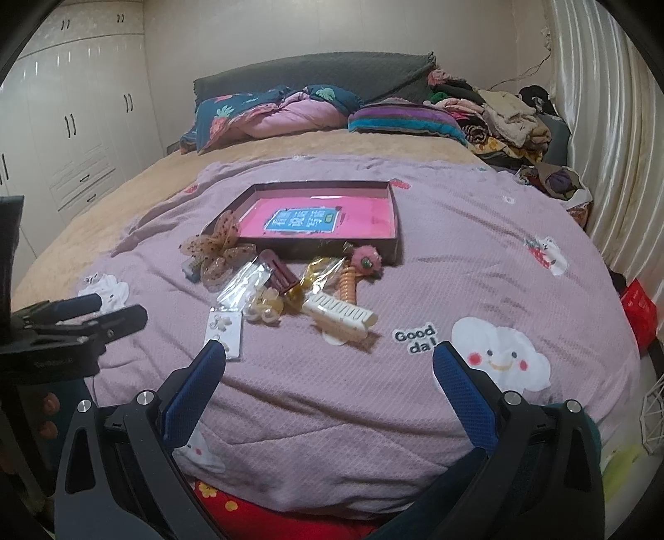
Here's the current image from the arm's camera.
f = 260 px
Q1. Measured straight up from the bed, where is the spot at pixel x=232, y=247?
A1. 28 millimetres.

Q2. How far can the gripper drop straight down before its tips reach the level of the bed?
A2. 108 millimetres.

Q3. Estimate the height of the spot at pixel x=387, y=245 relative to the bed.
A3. 25 millimetres.

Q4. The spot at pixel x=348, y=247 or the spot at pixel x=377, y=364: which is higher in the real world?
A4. The spot at pixel x=348, y=247.

